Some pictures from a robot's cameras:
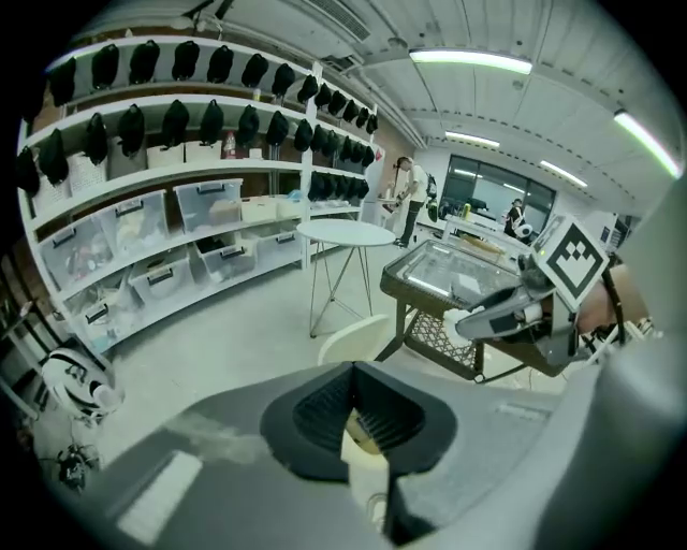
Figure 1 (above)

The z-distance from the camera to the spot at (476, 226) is 42.9 inches.
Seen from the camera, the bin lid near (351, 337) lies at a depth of 11.9 inches.
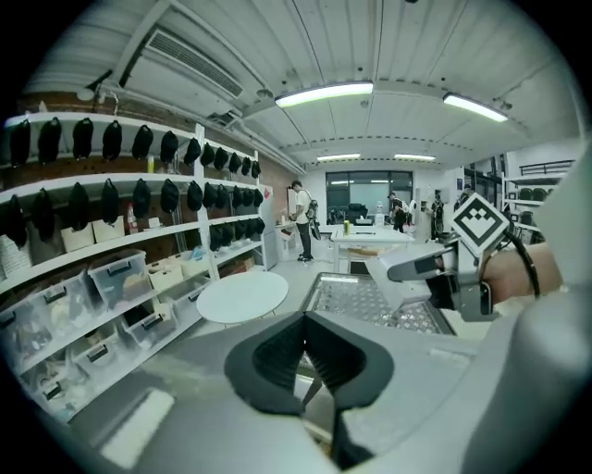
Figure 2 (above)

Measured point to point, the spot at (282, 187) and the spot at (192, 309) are 149.7 inches apart.
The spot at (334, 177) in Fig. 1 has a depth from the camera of 59.9 inches.
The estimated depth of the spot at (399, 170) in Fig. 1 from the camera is 139.9 inches.
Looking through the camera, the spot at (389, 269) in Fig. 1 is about 19.4 inches away.
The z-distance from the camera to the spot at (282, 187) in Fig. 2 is 158.5 inches.
